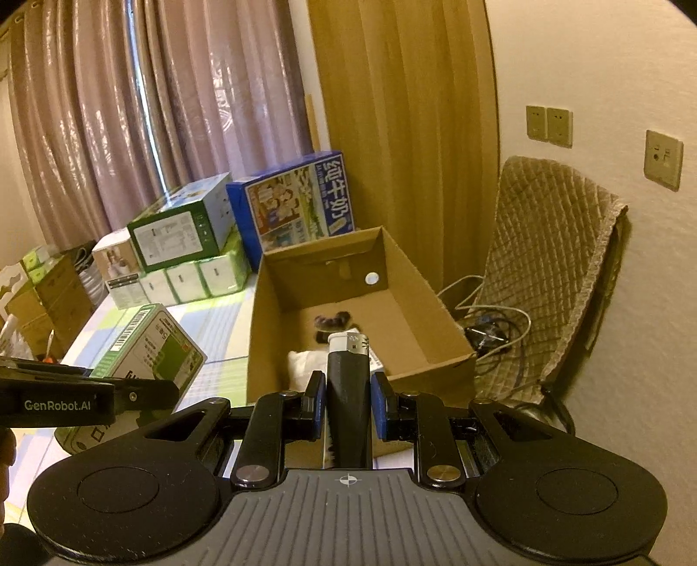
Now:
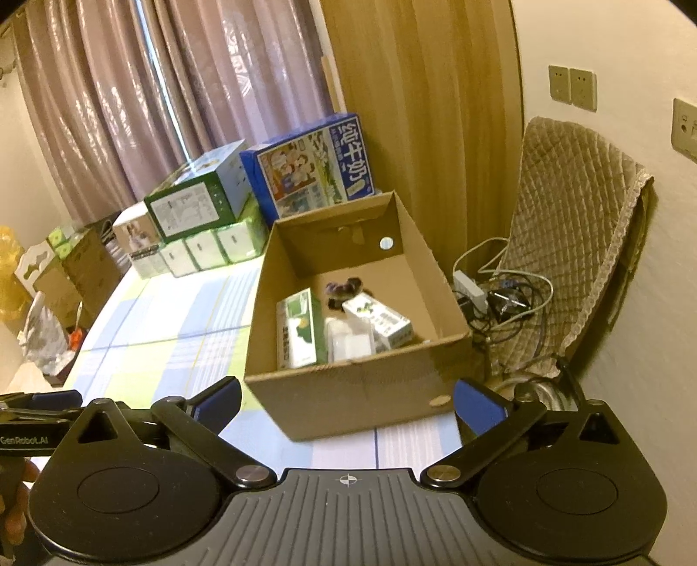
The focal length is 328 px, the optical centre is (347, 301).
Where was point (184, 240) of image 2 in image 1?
[165, 271]
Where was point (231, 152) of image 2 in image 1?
[217, 183]
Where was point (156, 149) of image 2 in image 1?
[134, 179]
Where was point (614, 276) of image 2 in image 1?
[591, 302]
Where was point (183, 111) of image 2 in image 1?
[164, 142]
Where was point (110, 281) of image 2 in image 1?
[82, 311]
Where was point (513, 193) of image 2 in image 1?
[488, 231]
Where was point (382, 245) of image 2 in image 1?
[368, 280]
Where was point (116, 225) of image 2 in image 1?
[96, 250]
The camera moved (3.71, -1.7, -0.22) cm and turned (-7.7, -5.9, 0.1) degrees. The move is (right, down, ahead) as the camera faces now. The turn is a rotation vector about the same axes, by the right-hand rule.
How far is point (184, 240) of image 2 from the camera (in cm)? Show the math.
Match in image 1: (165, 271)
Lens distortion: too large to triangulate
Estimated depth: about 68.8 cm
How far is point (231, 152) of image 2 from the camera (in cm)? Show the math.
Match in image 1: (217, 183)
Lens distortion: too large to triangulate
Estimated depth: about 69.1 cm
